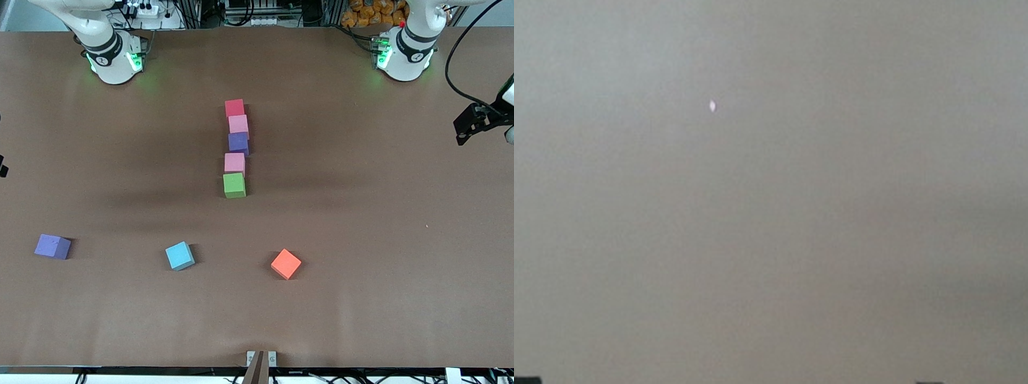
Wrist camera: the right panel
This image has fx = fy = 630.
Question: I'd like the distance from the camera to the surface at <909, 22>. Report lengths in centimeters. Answer in a sentence.
Answer: As far as I can tell, the surface at <909, 22> is 59.2 centimetres from the camera.

Question: What depth would a depth sensor at the camera report for the surface at <600, 70> (centimeters)? Answer in a sentence.
Answer: The surface at <600, 70> appears at a camera distance of 61.4 centimetres.

Question: I'm wondering how far the surface at <843, 201> is from the surface at <909, 22>. Report lengths in centimeters. Answer in a sentence.
Answer: Measured point to point, the surface at <909, 22> and the surface at <843, 201> are 18.3 centimetres apart.

Question: From this vantage point, how far off is the surface at <542, 70> (centimeters)? Answer in a sentence.
Answer: As far as I can tell, the surface at <542, 70> is 61.7 centimetres from the camera.

Question: Could you estimate how far the surface at <1023, 134> is from the camera (centimeters)? Answer in a sentence.
Answer: The surface at <1023, 134> lies at roughly 60.0 centimetres from the camera.

Question: How far does the surface at <515, 4> lie from the point of view of this shot (centimeters)? Answer in a sentence.
Answer: The camera sees the surface at <515, 4> at a depth of 60.9 centimetres.

Question: Next, the distance between the surface at <542, 70> and the surface at <576, 159>. Report lengths in centimeters. Answer in a sentence.
Answer: Between the surface at <542, 70> and the surface at <576, 159>, the distance is 9.4 centimetres.

Question: Estimate the camera's range to the surface at <843, 201>. Report lengths in centimeters. Answer in a sentence.
Answer: From the lens, the surface at <843, 201> is about 61.9 centimetres away.

